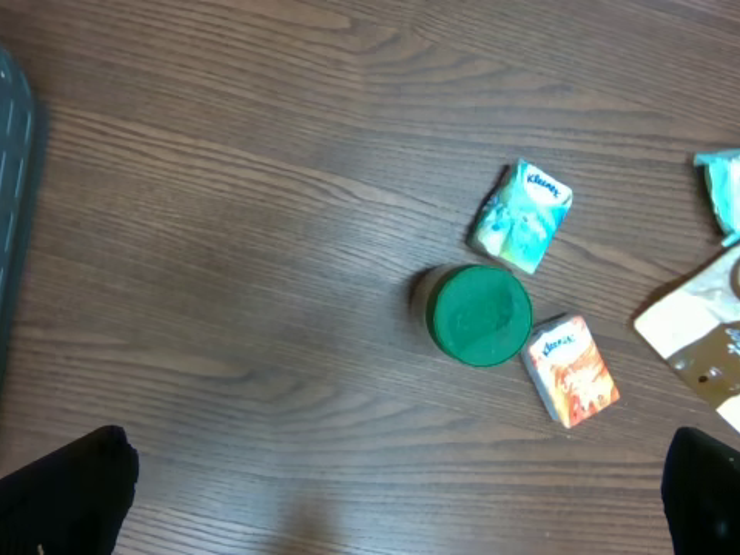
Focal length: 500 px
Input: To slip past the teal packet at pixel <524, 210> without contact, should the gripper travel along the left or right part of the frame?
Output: left
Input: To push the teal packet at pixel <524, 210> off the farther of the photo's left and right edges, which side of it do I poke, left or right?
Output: right
